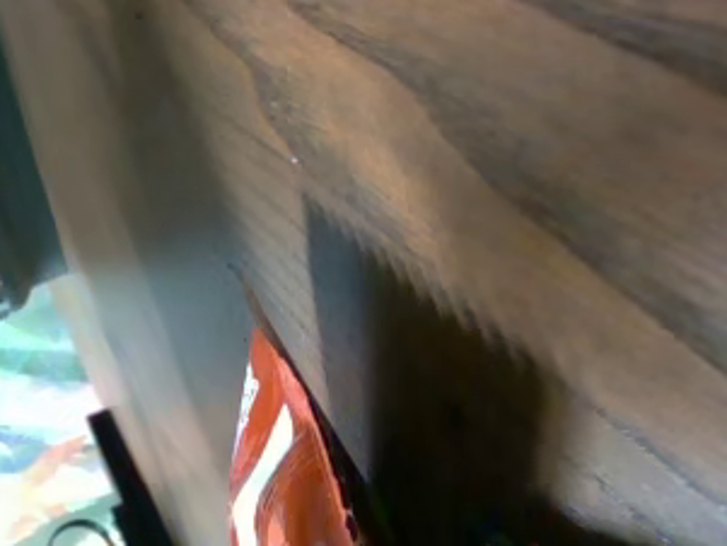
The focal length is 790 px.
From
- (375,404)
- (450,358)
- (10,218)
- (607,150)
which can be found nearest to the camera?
(607,150)

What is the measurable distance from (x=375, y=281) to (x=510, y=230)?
0.029 meters

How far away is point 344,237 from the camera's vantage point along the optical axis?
0.096m

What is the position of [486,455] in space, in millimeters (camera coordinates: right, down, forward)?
(12, 19, 83)

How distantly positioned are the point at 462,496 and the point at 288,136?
0.048 m

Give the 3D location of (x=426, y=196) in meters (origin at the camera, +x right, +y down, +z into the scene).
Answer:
(0.005, -0.007, 0.075)

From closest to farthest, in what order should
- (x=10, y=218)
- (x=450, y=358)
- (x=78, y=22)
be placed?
1. (x=450, y=358)
2. (x=78, y=22)
3. (x=10, y=218)

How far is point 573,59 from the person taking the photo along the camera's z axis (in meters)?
0.053

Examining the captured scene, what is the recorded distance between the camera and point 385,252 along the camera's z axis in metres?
0.087

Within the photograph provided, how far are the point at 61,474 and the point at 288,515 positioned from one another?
1118mm

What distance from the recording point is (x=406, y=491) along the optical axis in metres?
0.107

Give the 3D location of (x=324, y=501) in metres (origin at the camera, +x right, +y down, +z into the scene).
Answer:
(-0.005, 0.030, 0.102)

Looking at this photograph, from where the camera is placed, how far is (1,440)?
103.1 centimetres

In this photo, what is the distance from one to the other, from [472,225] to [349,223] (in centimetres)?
2.6

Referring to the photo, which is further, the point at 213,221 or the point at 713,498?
the point at 213,221

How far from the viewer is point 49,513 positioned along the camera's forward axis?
111.5cm

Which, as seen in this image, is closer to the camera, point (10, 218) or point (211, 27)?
point (211, 27)

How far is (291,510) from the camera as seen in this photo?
10.2 centimetres

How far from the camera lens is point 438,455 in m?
0.094

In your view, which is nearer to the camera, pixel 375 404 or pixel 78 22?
pixel 375 404

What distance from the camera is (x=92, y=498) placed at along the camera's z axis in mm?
1136

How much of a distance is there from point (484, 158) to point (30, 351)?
3.389ft

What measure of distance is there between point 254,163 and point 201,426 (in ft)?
0.486
